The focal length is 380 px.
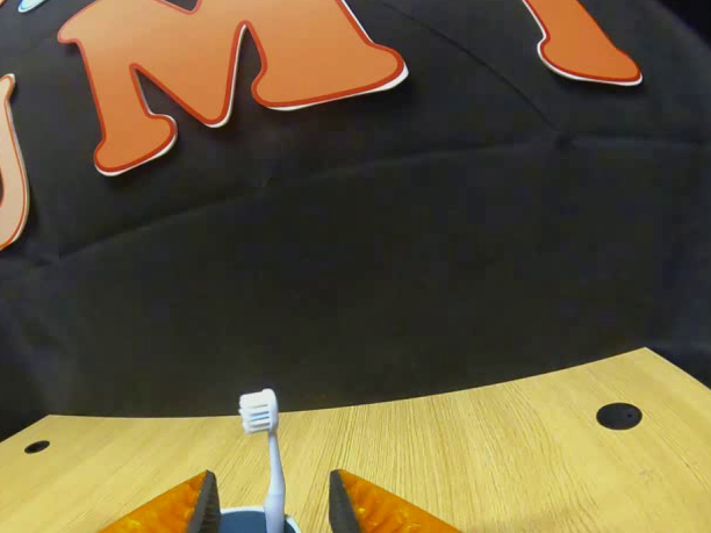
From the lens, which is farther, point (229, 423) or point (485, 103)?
point (229, 423)

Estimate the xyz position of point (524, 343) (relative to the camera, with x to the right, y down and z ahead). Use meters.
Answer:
(0.213, 0.096, 0.420)

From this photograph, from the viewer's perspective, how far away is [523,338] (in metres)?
0.418

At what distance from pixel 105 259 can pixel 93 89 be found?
266 millimetres

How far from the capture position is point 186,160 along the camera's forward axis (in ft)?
1.213

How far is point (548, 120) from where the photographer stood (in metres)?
0.329

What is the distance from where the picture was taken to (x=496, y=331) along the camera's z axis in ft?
1.369

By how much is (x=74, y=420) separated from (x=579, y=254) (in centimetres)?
87.6

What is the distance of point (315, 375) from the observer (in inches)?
17.92

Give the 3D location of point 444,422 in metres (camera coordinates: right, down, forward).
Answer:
(0.109, 0.191, 0.382)

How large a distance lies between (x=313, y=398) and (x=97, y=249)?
0.378m

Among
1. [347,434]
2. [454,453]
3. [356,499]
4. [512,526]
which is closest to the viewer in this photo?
[356,499]

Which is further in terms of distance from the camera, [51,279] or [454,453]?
[51,279]

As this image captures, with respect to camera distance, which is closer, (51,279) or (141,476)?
(141,476)

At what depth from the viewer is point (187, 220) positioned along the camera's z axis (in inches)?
15.51

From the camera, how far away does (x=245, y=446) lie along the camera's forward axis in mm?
390

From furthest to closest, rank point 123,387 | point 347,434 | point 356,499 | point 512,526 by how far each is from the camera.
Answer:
point 123,387, point 347,434, point 512,526, point 356,499

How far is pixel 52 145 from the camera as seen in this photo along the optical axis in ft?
1.182

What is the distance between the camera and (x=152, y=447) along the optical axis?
39.7 centimetres

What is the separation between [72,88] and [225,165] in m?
0.264

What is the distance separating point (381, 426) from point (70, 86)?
633 mm

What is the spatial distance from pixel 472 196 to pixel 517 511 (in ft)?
1.060

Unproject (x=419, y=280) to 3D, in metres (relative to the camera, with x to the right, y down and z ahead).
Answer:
(0.071, 0.016, 0.403)
